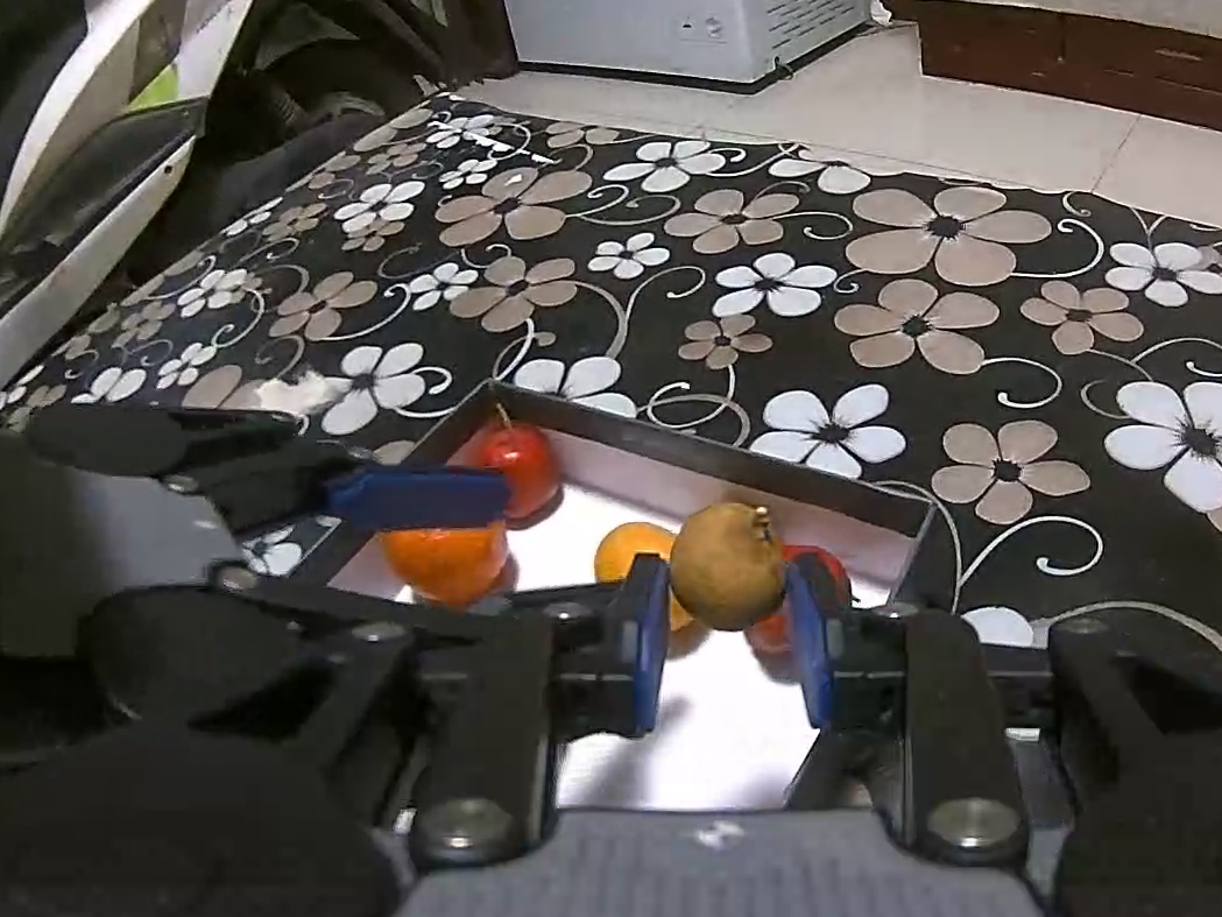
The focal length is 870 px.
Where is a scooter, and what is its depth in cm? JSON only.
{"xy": [122, 84], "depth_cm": 86.5}
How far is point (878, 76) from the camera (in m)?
1.844
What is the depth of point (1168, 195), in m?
1.287
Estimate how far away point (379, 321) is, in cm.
45.1
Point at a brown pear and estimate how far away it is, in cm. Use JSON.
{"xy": [723, 558], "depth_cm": 14.1}
